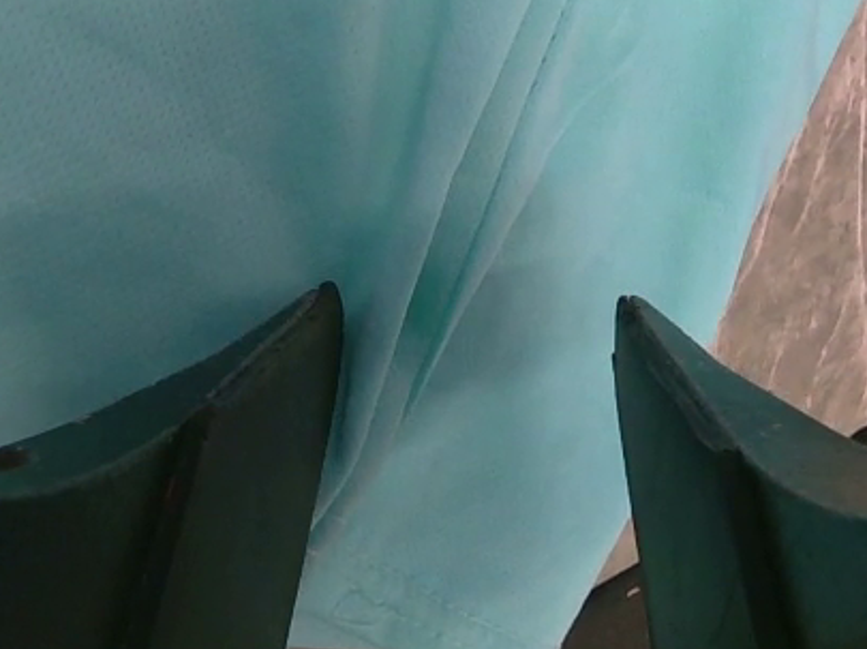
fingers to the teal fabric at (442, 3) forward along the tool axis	5.1 cm.
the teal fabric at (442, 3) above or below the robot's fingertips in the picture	Above.
